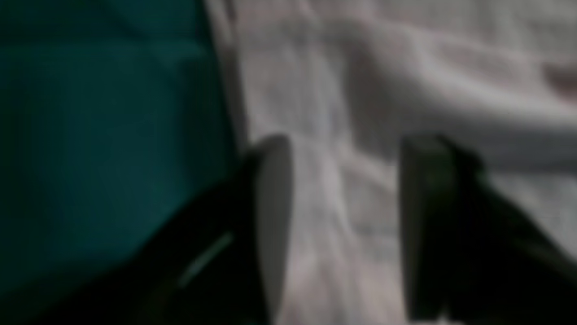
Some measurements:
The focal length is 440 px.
What's the camera depth reading for the spot at pixel (x=119, y=204)?
a. 15.4 cm
b. 8.8 cm
a
How far is the spot at pixel (x=71, y=201) from where the picture was taken?
a. 15.5 cm
b. 23.3 cm
a
how far is it the spot at pixel (x=50, y=75) to the spot at pixel (x=206, y=84)
a. 7.8 cm
b. 4.8 cm
b
Give me the depth of the spot at pixel (x=50, y=75).
a. 7.6 cm
b. 16.0 cm
b
How far is the spot at pixel (x=66, y=226) from where the picture was taken?
a. 9.4 cm
b. 25.3 cm
c. 41.5 cm
d. 15.4 cm
d
Guess how far the spot at pixel (x=164, y=59) is from the lens.
a. 16.1 cm
b. 10.0 cm
a
I want to know how far the spot at pixel (x=23, y=81) is from the spot at pixel (x=164, y=59).
a. 3.0 cm
b. 4.4 cm
b
In this image, is the spot at pixel (x=23, y=81) over 6.7 cm away from the camera?
a. No
b. Yes
b
